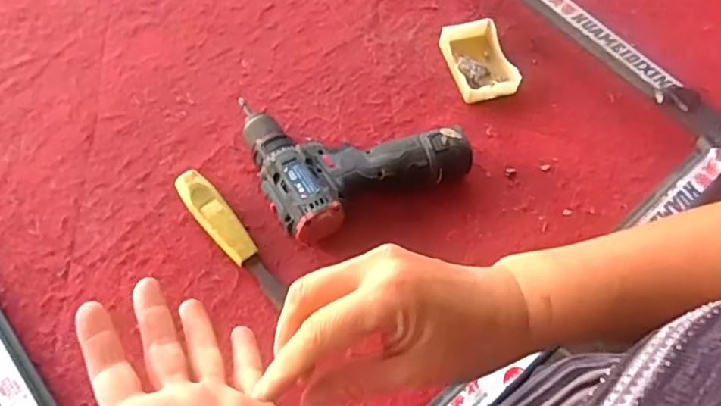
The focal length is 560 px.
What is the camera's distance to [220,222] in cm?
54.1

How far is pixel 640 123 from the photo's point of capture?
64.7 centimetres

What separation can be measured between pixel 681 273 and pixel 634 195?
33.6 cm

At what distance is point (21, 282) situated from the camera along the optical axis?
523mm

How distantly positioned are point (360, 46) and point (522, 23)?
0.678ft

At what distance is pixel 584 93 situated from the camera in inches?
26.04

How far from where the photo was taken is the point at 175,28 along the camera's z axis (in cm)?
68.4

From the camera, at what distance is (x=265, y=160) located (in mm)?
542

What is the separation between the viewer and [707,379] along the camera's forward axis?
177 mm

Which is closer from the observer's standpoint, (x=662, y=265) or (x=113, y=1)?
(x=662, y=265)

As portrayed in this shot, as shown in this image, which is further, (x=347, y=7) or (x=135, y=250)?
(x=347, y=7)

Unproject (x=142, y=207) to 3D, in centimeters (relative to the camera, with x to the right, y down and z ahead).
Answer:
(-22.1, 0.5, 56.7)

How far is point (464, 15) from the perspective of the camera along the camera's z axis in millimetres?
704

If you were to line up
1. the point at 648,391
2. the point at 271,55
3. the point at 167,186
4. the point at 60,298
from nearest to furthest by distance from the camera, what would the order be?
the point at 648,391 < the point at 60,298 < the point at 167,186 < the point at 271,55

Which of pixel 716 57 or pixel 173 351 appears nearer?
pixel 173 351

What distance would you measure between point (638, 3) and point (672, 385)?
27.07 inches

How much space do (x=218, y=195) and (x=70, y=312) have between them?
0.171 metres

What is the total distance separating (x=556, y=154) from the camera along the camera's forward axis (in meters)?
0.614

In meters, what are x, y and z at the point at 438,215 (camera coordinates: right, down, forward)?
(0.078, 0.013, 0.564)

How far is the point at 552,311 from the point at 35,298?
46.4 cm

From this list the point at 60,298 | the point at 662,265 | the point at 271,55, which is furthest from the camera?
the point at 271,55

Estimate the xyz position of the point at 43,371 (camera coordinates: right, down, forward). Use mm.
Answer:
(-276, 147, 487)

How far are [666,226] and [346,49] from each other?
17.89 inches
